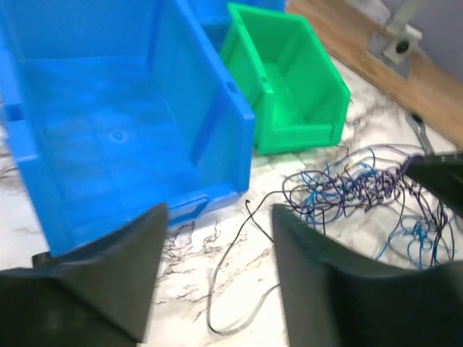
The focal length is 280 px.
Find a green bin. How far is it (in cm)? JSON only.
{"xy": [278, 63], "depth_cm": 43.3}
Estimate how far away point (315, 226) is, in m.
0.324
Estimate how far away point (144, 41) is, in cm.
32.4
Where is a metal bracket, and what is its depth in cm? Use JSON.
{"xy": [393, 50], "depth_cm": 53.9}
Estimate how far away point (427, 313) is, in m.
0.039
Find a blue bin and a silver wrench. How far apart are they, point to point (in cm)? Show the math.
Blue bin: pixel (127, 117), depth: about 30.0 cm
Silver wrench: pixel (415, 122), depth: about 49.9 cm
Difference across the image: about 43.8 cm
Depth difference = 49.9 - 30.0 = 19.9 cm
Total distance = sqrt(difference across the image^2 + depth difference^2) = sqrt(43.8^2 + 19.9^2) = 48.1 cm
